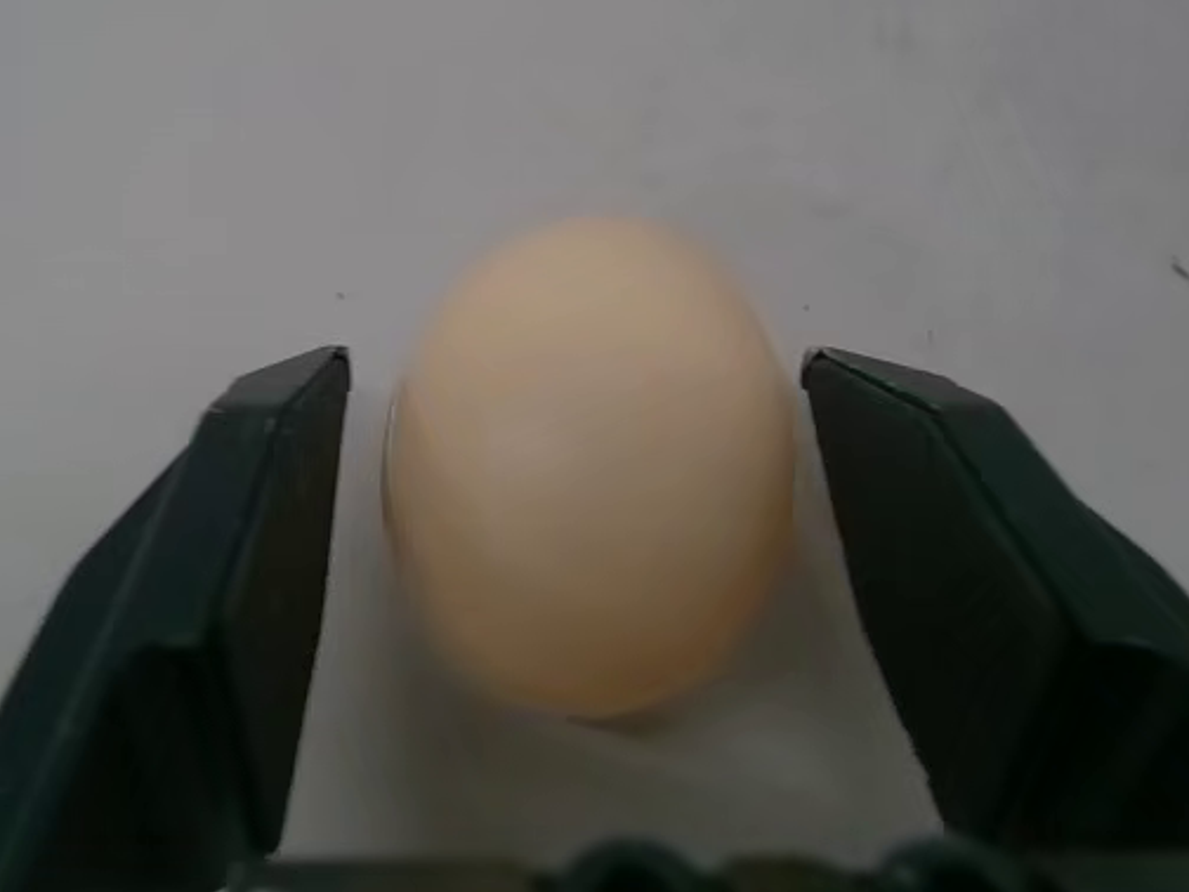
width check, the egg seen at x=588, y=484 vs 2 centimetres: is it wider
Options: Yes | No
Yes
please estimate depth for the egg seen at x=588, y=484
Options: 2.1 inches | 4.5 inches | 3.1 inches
3.1 inches
